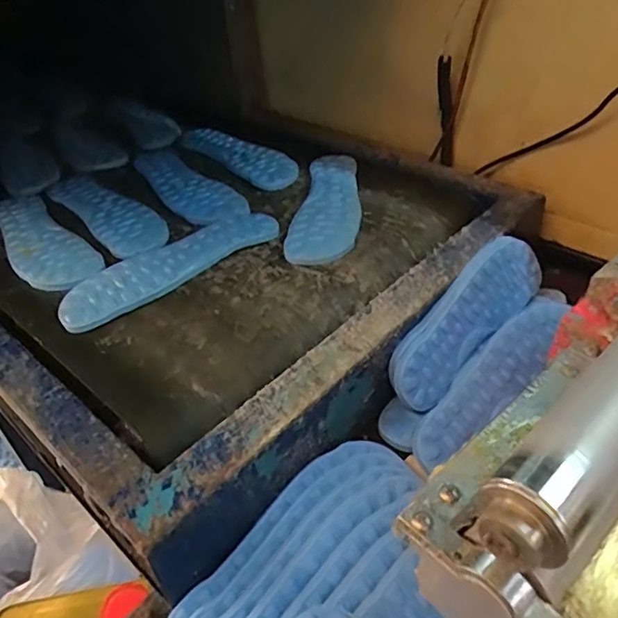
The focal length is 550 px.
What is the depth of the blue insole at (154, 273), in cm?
63.7
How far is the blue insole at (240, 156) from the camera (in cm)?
85.1
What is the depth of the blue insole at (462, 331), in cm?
56.6
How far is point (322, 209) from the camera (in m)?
0.697
